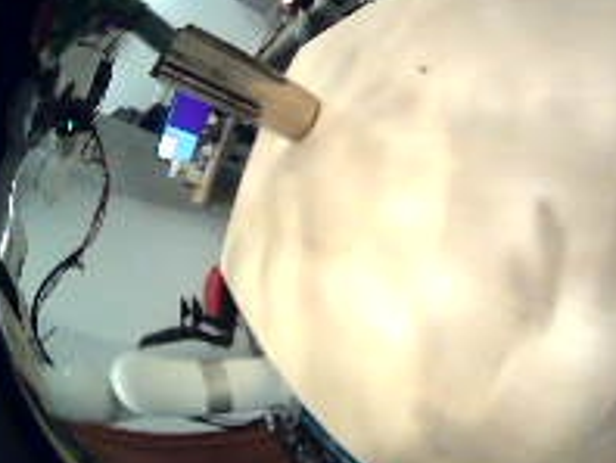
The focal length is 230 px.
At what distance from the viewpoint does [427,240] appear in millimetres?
173

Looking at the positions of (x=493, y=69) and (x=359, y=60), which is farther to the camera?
(x=359, y=60)

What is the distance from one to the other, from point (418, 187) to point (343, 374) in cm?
21.3

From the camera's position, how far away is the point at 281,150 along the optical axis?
0.531 m

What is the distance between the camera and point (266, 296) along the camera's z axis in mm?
449

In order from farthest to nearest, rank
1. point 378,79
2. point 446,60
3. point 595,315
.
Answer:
point 378,79 → point 446,60 → point 595,315

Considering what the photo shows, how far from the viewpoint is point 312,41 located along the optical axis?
0.629 metres

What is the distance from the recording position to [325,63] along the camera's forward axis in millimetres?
470

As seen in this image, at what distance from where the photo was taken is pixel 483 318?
0.120m

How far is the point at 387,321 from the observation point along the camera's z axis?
199 millimetres

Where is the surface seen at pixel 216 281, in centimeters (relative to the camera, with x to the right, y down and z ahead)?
(-66.0, 34.7, 170.7)

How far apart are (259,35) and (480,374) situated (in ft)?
16.518

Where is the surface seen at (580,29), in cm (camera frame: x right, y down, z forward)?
(19.4, -16.6, 5.1)

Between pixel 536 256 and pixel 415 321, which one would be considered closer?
pixel 536 256

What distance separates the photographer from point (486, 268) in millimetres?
124

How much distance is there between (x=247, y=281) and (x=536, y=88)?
0.592 metres

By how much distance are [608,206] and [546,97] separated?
9.7cm

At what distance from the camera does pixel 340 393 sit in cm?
23.9

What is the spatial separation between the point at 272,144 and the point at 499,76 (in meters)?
0.554

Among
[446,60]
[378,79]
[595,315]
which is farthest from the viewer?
[378,79]

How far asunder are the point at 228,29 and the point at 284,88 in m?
4.578

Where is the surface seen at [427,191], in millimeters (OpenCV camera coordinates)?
(101, -35, 180)

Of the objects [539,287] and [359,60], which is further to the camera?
[359,60]
